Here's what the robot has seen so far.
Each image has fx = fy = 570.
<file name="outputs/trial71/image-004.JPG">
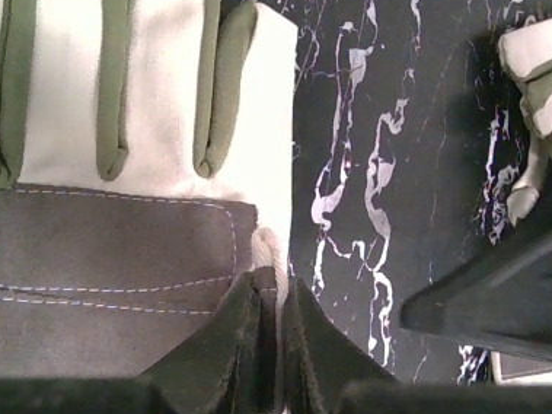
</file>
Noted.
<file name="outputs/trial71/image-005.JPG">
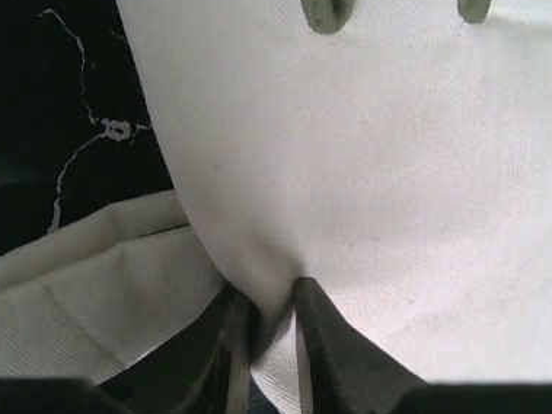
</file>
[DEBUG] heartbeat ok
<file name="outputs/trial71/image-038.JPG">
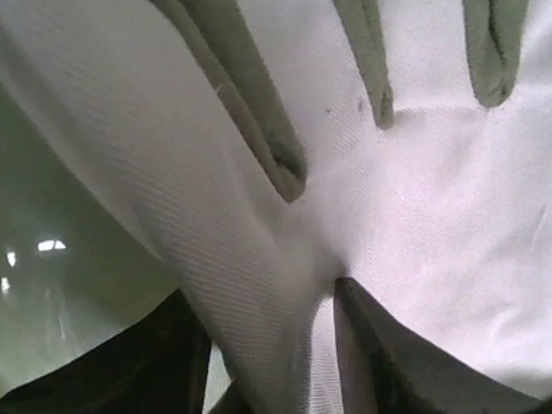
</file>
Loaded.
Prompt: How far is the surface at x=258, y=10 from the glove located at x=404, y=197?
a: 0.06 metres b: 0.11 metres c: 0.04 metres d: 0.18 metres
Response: a

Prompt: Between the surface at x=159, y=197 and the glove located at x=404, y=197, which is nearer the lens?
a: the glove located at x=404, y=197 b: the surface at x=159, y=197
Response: b

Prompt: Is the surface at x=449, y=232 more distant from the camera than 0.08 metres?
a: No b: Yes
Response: b

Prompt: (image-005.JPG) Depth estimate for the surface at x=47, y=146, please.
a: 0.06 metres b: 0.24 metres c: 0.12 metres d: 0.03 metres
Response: c

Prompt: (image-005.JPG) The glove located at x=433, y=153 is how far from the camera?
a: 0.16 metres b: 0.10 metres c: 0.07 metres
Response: a

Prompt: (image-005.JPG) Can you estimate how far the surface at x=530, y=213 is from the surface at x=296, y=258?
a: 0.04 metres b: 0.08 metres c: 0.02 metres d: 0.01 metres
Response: b

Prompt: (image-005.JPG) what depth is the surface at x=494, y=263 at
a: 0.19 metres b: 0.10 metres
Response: a

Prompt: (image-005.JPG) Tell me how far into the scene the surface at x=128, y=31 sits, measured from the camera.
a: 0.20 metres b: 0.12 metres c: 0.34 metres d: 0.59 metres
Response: b

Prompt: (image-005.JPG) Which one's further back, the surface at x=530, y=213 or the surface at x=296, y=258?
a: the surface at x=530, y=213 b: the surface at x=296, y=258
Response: a

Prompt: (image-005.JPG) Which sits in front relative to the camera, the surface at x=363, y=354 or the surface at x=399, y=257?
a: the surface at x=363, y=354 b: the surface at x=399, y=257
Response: a

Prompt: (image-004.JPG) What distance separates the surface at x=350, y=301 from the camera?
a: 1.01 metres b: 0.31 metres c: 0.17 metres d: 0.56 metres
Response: b

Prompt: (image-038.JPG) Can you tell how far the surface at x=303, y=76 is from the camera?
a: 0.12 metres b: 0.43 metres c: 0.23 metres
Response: a

